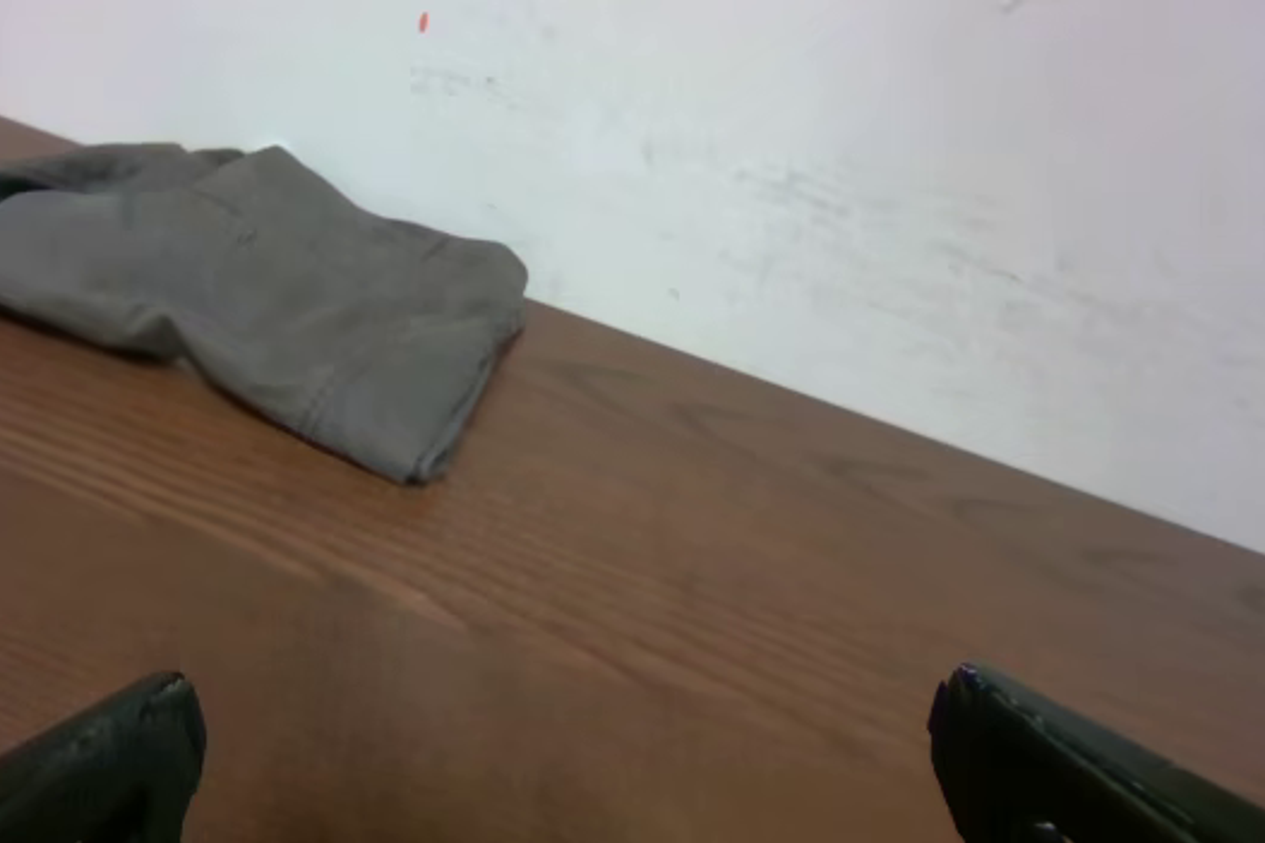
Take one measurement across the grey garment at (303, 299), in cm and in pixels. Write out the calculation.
Real size: about 30.6 cm
Edge pixels: (1, 168), (485, 378)
Apparent size = sqrt((485 - 1)^2 + (378 - 168)^2) = 528 px
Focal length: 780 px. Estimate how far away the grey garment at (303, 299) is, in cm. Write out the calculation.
Depth = focal length * real size / apparent size = 780 * 30.6 / 528 = 45.2 cm
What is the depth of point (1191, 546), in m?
0.611
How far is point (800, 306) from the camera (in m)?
0.585
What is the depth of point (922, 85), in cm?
49.8
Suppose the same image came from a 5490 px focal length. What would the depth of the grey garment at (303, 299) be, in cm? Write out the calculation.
Depth = focal length * real size / apparent size = 5490 * 30.6 / 528 = 318.2 cm
